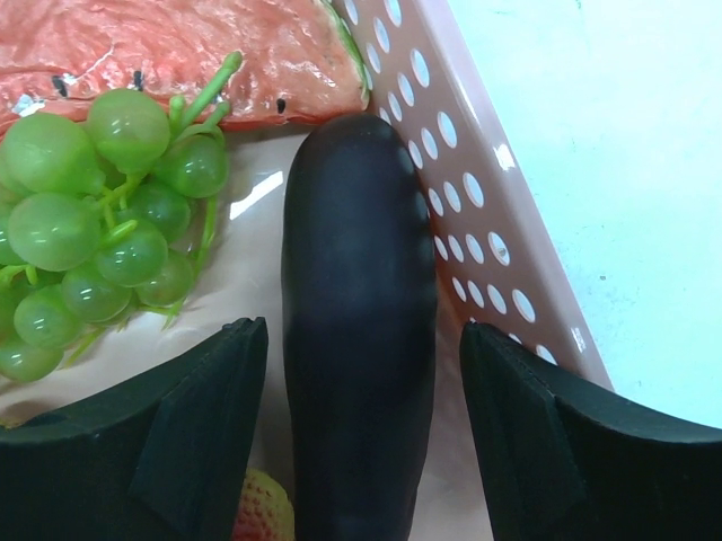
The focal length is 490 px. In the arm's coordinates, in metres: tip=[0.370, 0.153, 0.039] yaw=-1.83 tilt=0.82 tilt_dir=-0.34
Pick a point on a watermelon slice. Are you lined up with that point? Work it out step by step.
Watermelon slice: pixel (1, 61)
Spot straight below the gripper: (362, 329)
Offset right in the image ≈ -0.099 m
Offset up in the image ≈ 0.075 m
Image right, in the arm's axes = (cos(yaw), sin(yaw)) = (cos(-1.83), sin(-1.83)) = (-0.256, -0.967)
Image up, in the arm's axes = (-sin(yaw), cos(yaw)) = (0.967, -0.256)
Move = offset right × image right + offset up × image up = -0.099 × (-0.256, -0.967) + 0.075 × (0.967, -0.256) = (0.098, 0.077) m
Target = tip + move = (0.370, 0.153) + (0.098, 0.077) = (0.468, 0.230) m
Distance to move = √(0.098² + 0.077²) = 0.125 m
Lined up (within 0.02 m)? 0.125 ≥ 0.02, so no
